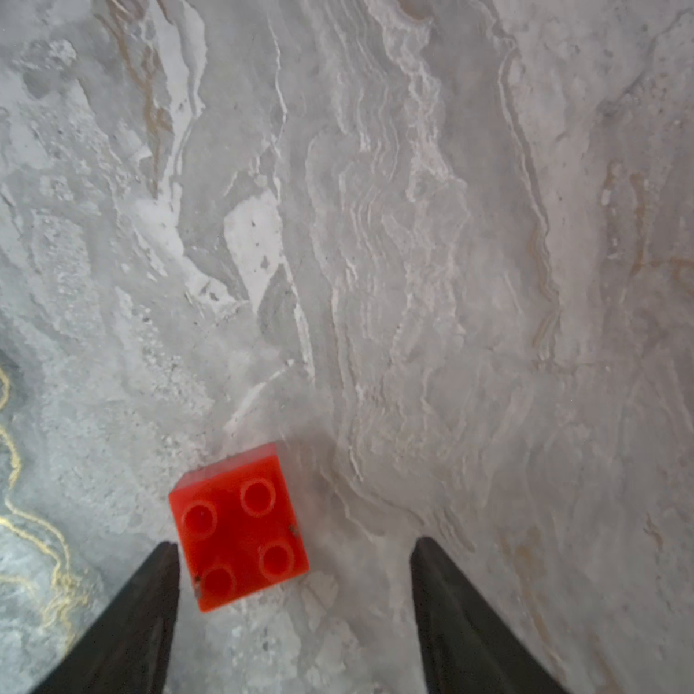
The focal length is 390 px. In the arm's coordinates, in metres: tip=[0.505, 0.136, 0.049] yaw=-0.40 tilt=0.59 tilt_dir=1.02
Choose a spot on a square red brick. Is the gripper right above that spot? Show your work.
Square red brick: at (237, 528)
Where the gripper would land: (297, 541)
Offset right in the image ~ -0.017 m
Offset up in the image ~ 0.004 m
Image right, in the arm's axes = (cos(yaw), sin(yaw)) = (cos(-0.40), sin(-0.40)) = (0.921, -0.389)
Image up, in the arm's axes = (-sin(yaw), cos(yaw)) = (0.389, 0.921)
Move = offset right * image right + offset up * image up = -0.017 * (0.921, -0.389) + 0.004 * (0.389, 0.921) = (-0.014, 0.010) m
New position = tip + move = (0.505, 0.136) + (-0.014, 0.010) = (0.491, 0.146) m
Distance to move = sqrt((-0.014)**2 + 0.010**2) = 0.017 m
Lined up (within 0.02 m)? 0.017 < 0.02, so yes
